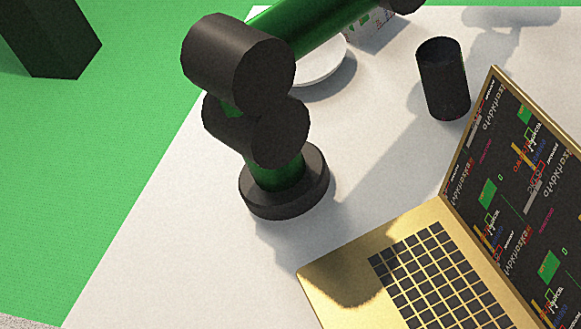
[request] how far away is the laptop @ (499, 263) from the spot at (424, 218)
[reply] 134 millimeters
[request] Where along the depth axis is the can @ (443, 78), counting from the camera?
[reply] 1145 millimeters
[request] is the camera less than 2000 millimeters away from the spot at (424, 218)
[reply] yes
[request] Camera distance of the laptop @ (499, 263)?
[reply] 996 millimeters
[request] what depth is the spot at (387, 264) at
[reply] 1059 millimeters
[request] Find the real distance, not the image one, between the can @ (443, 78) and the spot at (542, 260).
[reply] 332 millimeters
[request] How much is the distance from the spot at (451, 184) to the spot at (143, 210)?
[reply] 508 millimeters
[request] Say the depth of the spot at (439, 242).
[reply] 1058 millimeters
